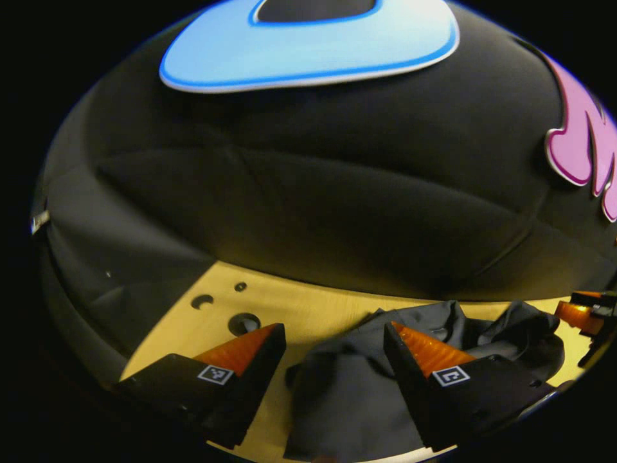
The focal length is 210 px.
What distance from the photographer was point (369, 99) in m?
0.120

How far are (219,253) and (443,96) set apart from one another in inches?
16.34

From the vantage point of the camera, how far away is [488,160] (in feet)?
0.377

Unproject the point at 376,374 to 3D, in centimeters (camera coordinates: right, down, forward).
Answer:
(7.6, 19.9, 18.3)

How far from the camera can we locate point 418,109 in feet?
0.371

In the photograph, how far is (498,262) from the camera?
0.611 ft

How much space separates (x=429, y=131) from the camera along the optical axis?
12.2 cm

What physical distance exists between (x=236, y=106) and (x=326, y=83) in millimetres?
89

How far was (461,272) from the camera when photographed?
22.4 cm

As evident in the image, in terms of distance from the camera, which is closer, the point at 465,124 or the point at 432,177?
the point at 465,124

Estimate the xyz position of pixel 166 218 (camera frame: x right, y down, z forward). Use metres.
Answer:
(-0.278, -0.029, 0.331)

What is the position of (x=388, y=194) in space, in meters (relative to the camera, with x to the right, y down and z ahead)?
(0.073, -0.039, 0.176)

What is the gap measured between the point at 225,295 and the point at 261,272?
0.090 meters

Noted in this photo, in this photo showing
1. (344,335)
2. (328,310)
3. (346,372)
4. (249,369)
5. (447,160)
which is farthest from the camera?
(328,310)

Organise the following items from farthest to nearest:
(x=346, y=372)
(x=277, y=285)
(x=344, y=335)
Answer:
1. (x=277, y=285)
2. (x=344, y=335)
3. (x=346, y=372)

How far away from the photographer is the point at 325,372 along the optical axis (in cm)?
18.8

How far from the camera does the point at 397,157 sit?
0.485 ft

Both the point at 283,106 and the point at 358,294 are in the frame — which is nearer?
the point at 283,106

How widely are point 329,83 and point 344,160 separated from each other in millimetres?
78

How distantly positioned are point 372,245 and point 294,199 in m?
0.108

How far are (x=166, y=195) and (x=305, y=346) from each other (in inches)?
13.40

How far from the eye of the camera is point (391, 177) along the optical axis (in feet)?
0.533

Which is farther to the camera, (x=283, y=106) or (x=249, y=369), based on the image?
(x=283, y=106)
